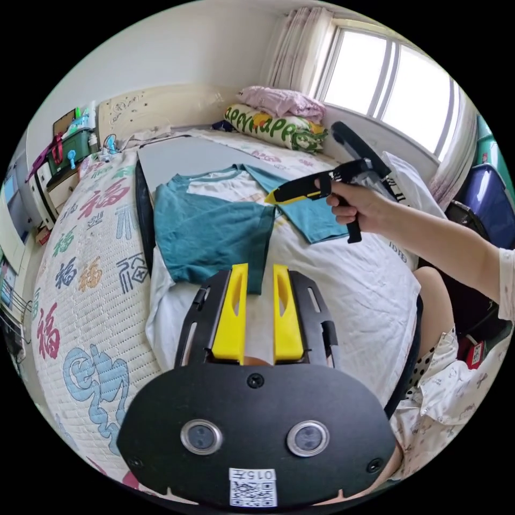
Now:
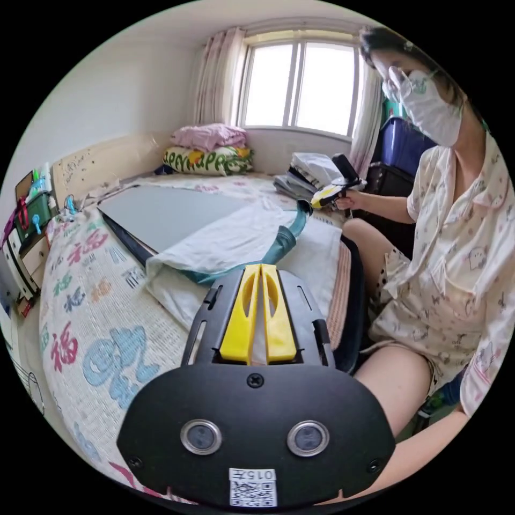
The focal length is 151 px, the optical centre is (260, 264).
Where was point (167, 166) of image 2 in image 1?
[227, 123]
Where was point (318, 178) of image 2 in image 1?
[406, 194]
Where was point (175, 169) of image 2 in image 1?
[236, 127]
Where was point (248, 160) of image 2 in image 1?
[320, 139]
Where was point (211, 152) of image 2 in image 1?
[281, 118]
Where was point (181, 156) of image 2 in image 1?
[245, 115]
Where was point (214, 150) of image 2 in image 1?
[284, 117]
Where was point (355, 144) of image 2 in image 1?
[444, 169]
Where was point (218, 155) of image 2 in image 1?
[288, 124]
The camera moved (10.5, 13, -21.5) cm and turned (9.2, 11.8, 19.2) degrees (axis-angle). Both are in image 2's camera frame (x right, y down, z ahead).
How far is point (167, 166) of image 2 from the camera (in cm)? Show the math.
In image 1: (227, 123)
Lens distortion: too large to triangulate
Depth by eye ≈ 209.6 cm
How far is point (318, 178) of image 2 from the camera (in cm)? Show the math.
In image 1: (406, 194)
Lens distortion: too large to triangulate
Depth by eye ≈ 107.5 cm
